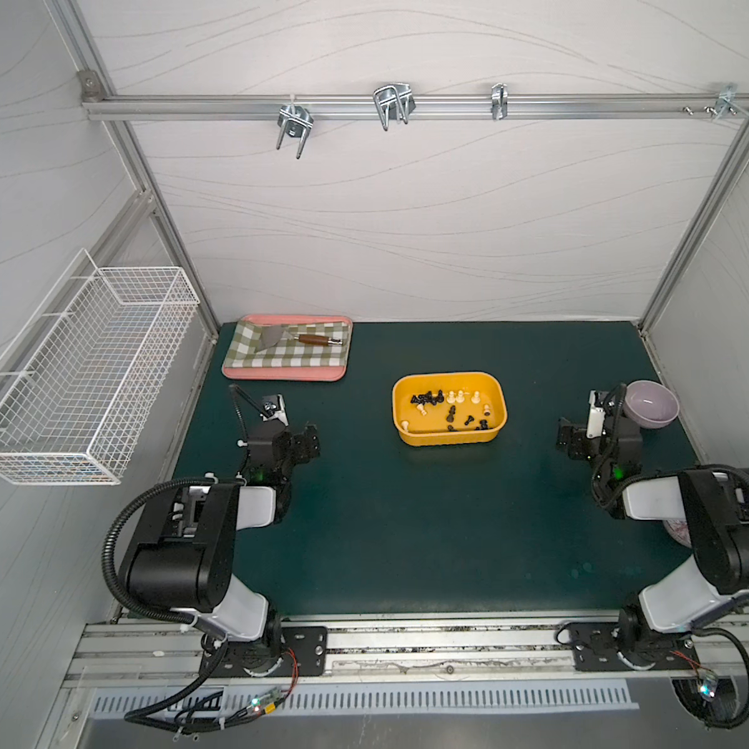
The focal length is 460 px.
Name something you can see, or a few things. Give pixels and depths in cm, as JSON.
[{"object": "wooden handled spatula", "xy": [271, 336], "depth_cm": 120.4}, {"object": "pink tray", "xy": [319, 373], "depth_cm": 112.8}, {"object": "purple bowl", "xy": [646, 404], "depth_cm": 104.9}, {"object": "green checkered cloth", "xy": [243, 351], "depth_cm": 117.0}]
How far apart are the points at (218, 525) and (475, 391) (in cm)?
68.6
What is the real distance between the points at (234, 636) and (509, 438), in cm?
63.6
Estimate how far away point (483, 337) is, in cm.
121.1
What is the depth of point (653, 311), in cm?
121.4
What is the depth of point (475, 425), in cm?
102.5
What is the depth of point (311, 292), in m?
1.184
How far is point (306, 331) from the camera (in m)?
1.213
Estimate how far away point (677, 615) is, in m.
0.594
